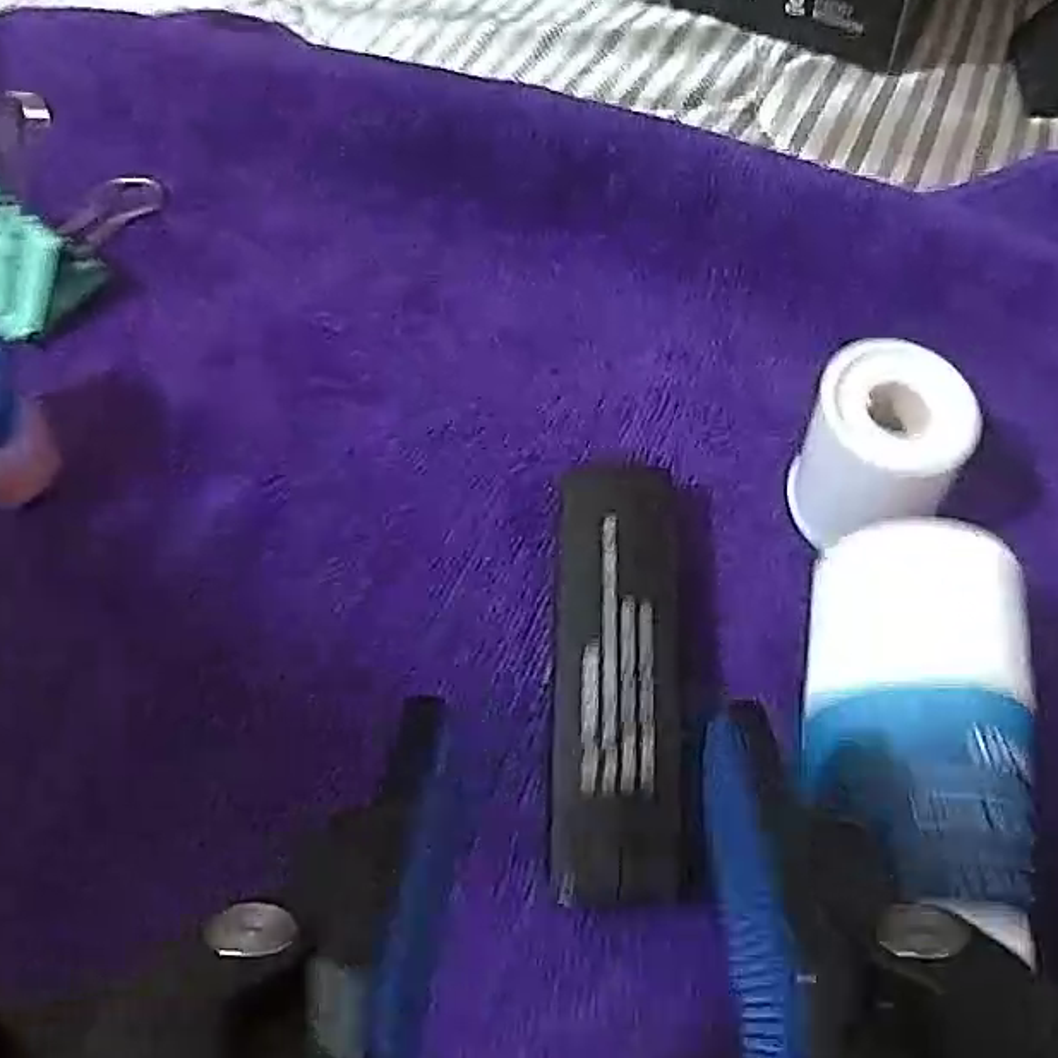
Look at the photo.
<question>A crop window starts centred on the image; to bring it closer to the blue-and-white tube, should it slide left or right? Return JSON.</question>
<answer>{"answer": "right"}</answer>
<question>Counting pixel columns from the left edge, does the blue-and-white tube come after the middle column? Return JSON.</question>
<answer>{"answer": "yes"}</answer>
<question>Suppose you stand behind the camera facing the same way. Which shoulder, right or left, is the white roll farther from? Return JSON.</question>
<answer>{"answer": "left"}</answer>
